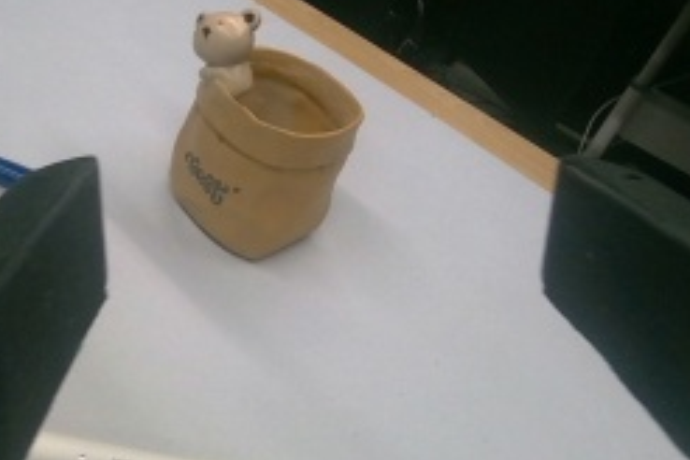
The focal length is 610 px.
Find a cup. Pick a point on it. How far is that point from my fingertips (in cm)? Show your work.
Where the fingertips would meet: pixel (309, 187), depth ≈ 11.2 cm
Cup: pixel (267, 164), depth ≈ 26.1 cm
Ahead = object depth - fingertip depth = 26.1 - 11.2 = 14.9 cm
Right of the fingertips ≈ -0.6 cm
Down from the fingertips ≈ -0.1 cm
Distance = sqrt(ahead^2 + right^2 + down^2) = sqrt(14.9^2 + (-0.6)^2 + (-0.1)^2) = 14.9 cm
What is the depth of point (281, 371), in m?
0.249
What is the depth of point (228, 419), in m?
0.227
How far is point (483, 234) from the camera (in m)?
0.364
